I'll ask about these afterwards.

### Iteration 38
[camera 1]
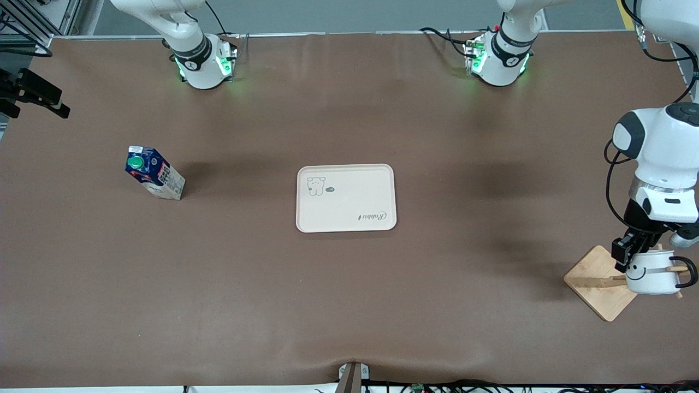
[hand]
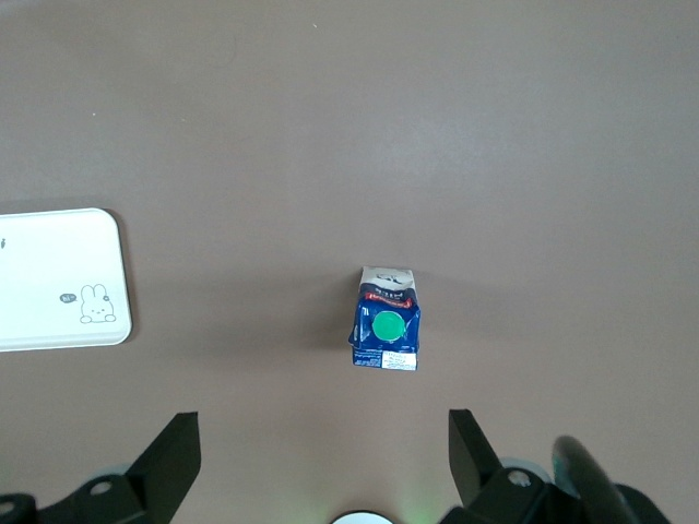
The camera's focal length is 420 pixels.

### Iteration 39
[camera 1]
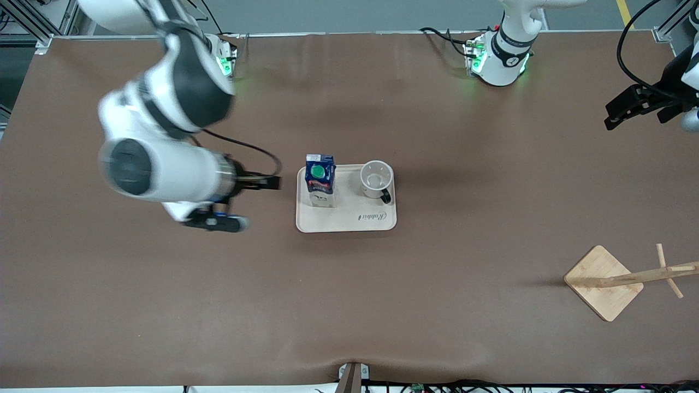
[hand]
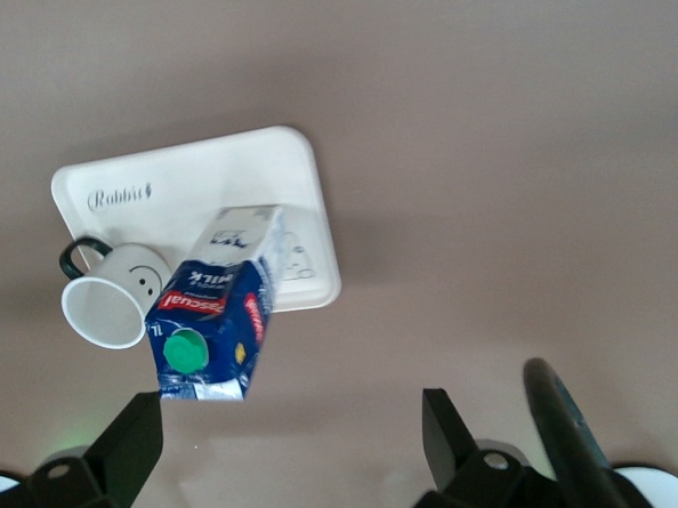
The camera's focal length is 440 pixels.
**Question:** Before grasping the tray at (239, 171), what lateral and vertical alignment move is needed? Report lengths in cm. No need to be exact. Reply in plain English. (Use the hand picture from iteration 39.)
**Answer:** Correction is 7 centimetres left and 9 centimetres up.

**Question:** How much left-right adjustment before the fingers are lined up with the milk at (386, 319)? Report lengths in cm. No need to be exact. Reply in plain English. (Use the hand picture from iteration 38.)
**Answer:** That's 5 centimetres right.

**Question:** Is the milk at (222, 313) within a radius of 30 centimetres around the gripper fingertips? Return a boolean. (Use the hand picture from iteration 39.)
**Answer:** True

